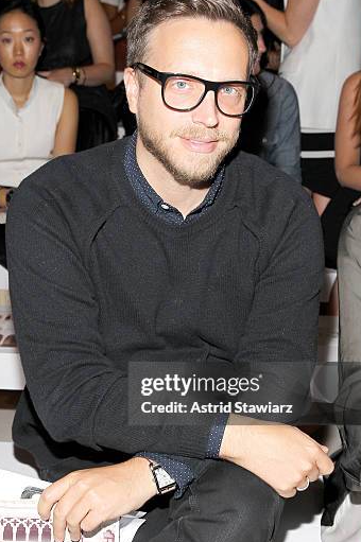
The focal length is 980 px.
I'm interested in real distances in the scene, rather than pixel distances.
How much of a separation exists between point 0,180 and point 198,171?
1.64 m

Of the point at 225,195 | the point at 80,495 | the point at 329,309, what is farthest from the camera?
the point at 329,309

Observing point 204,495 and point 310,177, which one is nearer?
point 204,495

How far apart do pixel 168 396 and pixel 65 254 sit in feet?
0.96

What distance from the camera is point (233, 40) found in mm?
1608

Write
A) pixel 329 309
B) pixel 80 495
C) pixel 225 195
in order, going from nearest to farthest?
1. pixel 80 495
2. pixel 225 195
3. pixel 329 309

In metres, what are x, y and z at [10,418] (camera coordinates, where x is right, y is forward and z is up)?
(-0.51, 2.91, -0.44)

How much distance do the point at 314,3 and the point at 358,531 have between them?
6.82ft

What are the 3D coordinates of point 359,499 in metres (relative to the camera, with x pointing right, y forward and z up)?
(0.30, 1.65, -0.39)

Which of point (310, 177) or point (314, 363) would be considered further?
point (310, 177)

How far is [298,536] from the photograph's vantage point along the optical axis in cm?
186

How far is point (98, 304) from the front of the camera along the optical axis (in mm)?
1695

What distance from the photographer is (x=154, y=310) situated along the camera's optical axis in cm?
170

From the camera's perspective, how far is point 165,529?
1.48 m

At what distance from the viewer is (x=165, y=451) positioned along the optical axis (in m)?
1.54

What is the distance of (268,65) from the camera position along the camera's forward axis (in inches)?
129

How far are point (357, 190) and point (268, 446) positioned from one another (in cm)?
162

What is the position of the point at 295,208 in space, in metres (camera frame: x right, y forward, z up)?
(0.20, 1.72, 0.11)

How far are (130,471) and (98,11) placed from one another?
8.45ft

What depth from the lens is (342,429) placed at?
1.71 m

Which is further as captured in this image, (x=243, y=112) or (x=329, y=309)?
(x=329, y=309)

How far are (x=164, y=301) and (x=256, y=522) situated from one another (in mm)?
431

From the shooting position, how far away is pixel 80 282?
164 centimetres
